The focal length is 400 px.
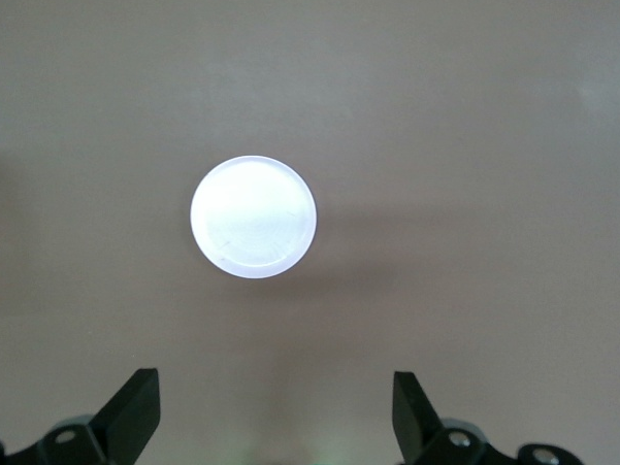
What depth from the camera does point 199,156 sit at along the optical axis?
58.7cm

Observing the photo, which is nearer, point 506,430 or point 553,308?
point 553,308

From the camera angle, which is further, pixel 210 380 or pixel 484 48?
pixel 210 380

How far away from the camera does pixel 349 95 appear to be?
0.58 meters

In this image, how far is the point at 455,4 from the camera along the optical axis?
21.97 inches

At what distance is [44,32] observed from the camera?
0.54m

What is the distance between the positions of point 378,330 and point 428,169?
0.884 ft

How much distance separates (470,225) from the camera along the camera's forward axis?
62.5 cm

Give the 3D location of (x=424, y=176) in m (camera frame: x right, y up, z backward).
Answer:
(0.173, 0.084, -0.606)

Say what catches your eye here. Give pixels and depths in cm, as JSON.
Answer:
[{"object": "bare white plate", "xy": [253, 217], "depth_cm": 60.4}]

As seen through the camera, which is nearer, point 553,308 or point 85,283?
point 85,283

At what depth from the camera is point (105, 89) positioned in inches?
22.12

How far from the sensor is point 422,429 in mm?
113

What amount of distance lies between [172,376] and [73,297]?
0.20m

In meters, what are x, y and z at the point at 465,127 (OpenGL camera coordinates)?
(0.231, 0.156, -0.594)

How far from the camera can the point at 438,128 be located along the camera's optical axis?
1.943 ft

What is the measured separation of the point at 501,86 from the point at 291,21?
318mm

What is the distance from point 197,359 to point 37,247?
30.3cm
